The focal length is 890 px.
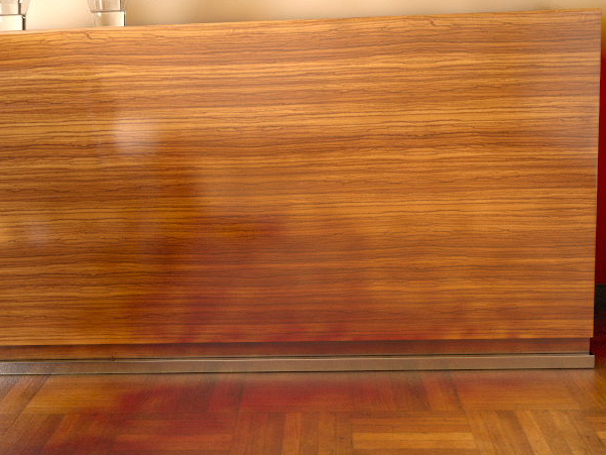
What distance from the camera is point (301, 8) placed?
2.55 meters

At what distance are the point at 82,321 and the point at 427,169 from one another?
0.96 metres

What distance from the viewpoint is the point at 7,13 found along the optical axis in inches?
88.6

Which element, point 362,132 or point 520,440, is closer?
point 520,440

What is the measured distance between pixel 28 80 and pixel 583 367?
1571 millimetres

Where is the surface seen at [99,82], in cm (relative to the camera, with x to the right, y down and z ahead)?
(-50, -36, 217)

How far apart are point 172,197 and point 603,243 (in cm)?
130

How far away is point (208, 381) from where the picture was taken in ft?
7.48

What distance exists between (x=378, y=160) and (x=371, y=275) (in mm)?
293

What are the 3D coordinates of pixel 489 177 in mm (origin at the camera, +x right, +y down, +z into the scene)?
(456, -124, 2200)

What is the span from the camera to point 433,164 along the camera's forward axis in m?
2.20

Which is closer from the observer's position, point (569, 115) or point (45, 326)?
point (569, 115)

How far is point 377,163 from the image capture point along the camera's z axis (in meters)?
2.20

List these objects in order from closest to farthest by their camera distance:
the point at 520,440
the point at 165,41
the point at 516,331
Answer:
the point at 520,440 < the point at 165,41 < the point at 516,331

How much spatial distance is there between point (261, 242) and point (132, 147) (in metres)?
0.40

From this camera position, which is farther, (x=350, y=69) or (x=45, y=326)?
(x=45, y=326)

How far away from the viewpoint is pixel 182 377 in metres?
2.31

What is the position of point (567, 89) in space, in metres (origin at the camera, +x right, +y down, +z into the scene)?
(0.63, -0.33, 2.15)

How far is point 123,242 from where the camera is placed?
7.40 feet

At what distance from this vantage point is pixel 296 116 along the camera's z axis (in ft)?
7.14

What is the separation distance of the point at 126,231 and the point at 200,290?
240 millimetres

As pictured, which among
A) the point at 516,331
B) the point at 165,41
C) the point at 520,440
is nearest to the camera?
the point at 520,440

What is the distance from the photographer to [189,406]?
2.14 m
